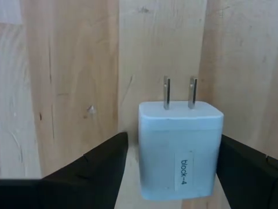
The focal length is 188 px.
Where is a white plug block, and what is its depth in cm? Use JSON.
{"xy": [179, 147], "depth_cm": 7.7}
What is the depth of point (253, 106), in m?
0.109
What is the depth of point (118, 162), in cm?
8.7
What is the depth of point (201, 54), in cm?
9.5
